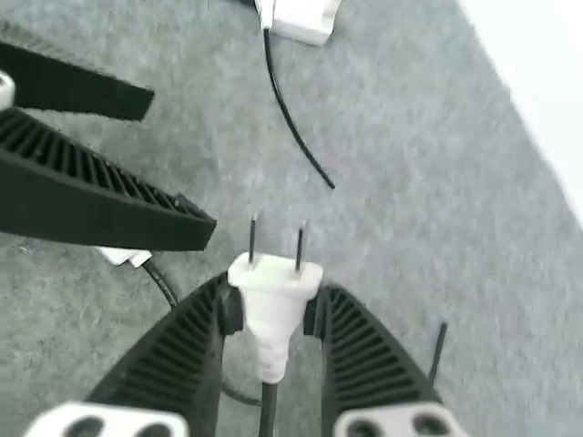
**Question:** What is the distance between the camera and the white two-prong plug at (x=272, y=279)? Answer in cm.
**Answer:** Around 10.9 cm.

**Question:** Which of these two is further from the camera: the point at (x=93, y=58), the point at (x=420, y=257)?
**Answer:** The point at (x=420, y=257).

**Question:** Which lies at the greater depth: the point at (x=519, y=66) or the point at (x=418, y=294)?
**Answer:** The point at (x=519, y=66).

**Question:** Estimate the distance between the camera and the point at (x=234, y=19). Answer in cm.
**Answer:** Around 30.6 cm.

**Question:** what is distance of the point at (x=452, y=15) to the camera
Answer in cm.
**Answer:** Around 41.5 cm.

